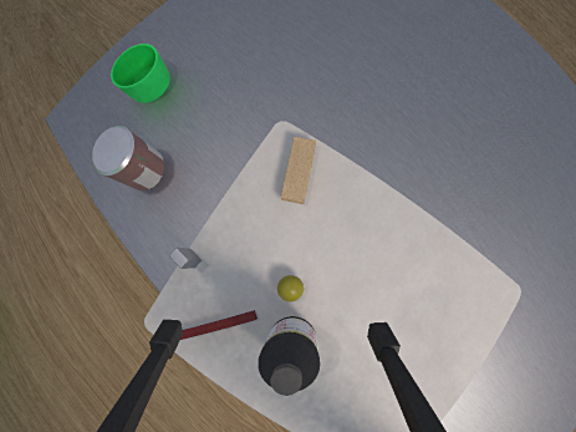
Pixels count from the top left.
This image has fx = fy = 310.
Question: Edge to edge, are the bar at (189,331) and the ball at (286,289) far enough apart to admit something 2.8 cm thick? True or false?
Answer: true

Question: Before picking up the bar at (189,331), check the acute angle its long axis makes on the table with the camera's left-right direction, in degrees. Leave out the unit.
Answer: 18

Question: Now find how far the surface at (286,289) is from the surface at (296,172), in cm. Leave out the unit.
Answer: 16.5

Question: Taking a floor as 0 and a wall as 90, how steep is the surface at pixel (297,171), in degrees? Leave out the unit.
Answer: 0

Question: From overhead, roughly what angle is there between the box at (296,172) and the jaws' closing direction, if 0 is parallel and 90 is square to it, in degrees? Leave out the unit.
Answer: 78

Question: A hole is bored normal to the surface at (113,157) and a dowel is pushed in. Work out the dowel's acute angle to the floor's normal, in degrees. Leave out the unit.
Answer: 0

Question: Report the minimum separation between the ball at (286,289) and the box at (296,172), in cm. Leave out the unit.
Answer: 10.4

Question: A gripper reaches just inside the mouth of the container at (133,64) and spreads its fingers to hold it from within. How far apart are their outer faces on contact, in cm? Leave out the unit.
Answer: 8.5

